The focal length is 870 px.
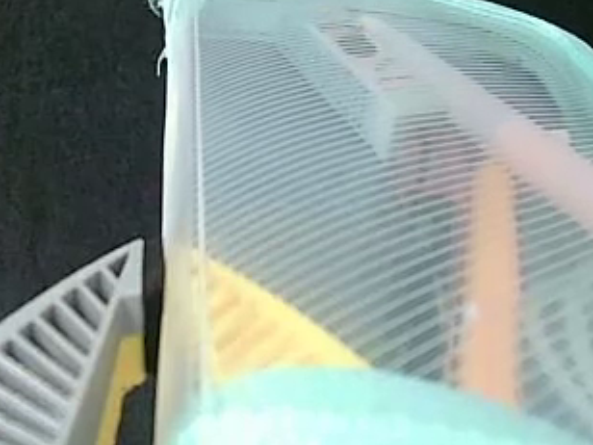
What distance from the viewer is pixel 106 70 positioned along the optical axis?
0.213 metres

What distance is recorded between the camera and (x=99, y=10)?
8.20 inches

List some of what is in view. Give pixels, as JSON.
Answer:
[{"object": "orange pencil", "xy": [488, 295]}, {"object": "clear mesh pouch", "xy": [414, 218]}]

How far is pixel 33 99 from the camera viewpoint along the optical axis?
21.3 cm

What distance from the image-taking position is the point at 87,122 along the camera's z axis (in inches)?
8.49

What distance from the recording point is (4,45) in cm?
20.8

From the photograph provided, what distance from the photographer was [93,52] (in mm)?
211
